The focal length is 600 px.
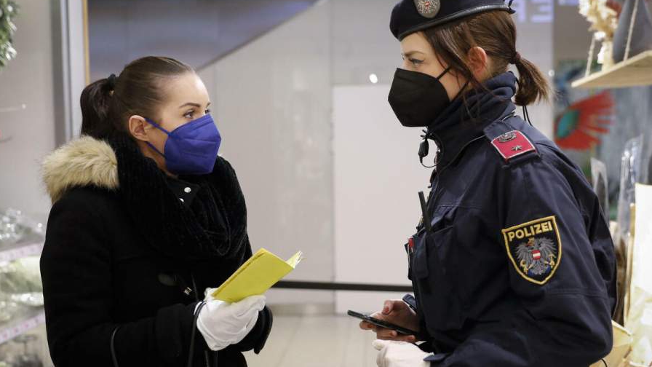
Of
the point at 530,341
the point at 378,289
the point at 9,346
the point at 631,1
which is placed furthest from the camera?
the point at 378,289

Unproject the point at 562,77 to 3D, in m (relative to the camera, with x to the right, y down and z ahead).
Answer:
(1.45, -0.65, 3.69)

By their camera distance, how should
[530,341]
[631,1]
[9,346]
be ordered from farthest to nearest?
1. [9,346]
2. [631,1]
3. [530,341]

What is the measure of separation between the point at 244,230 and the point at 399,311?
553 millimetres

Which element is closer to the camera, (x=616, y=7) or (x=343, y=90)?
(x=616, y=7)

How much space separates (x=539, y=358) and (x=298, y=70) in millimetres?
3190

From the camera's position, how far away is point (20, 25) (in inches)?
133

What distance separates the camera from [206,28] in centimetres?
401

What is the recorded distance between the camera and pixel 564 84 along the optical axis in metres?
3.68

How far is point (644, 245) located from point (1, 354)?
2813 mm

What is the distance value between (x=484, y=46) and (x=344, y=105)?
8.97ft

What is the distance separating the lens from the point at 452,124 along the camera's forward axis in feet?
4.12

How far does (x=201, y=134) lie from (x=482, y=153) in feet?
2.72

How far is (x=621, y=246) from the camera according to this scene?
87.3 inches

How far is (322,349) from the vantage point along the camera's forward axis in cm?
386

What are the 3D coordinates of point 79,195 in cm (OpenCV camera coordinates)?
(-62, 3, 151)

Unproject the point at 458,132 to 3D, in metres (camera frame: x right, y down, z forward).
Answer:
(0.27, -0.11, 1.24)

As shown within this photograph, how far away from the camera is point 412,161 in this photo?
3834 mm

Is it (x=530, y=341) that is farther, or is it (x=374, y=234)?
(x=374, y=234)

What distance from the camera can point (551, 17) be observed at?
3.74 meters

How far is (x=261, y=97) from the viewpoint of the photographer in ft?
13.1

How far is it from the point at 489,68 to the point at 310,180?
2816mm

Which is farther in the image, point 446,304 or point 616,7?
point 616,7
